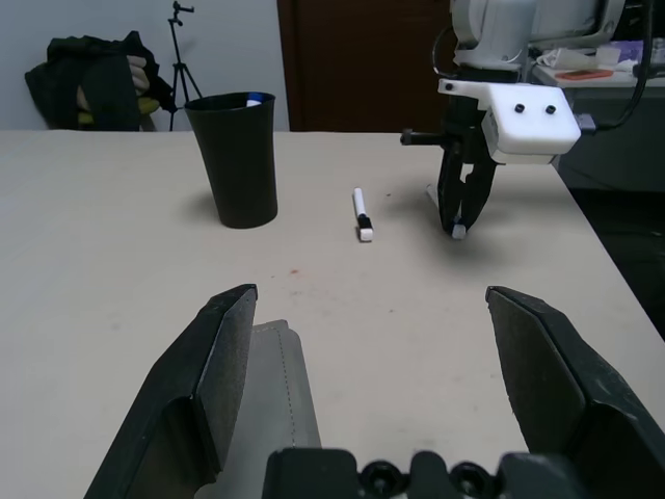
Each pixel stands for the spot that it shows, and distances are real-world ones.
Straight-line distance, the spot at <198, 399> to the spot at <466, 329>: 220 millimetres.
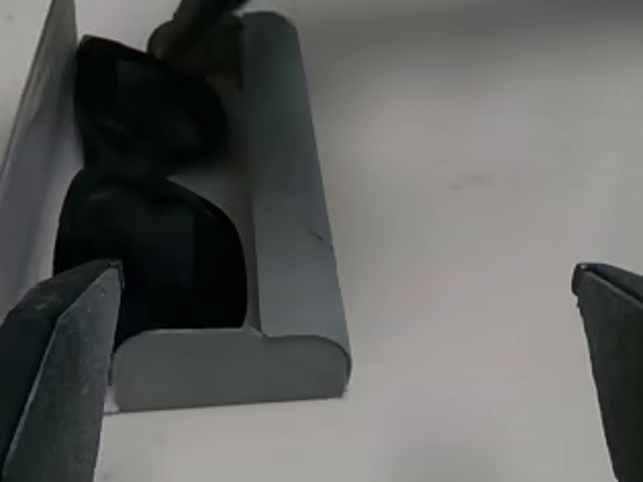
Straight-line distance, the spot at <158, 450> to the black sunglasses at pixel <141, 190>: 70 millimetres.
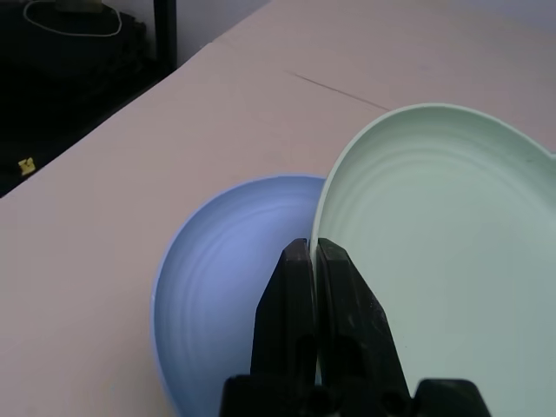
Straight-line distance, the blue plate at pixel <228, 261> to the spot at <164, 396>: 79 millimetres.
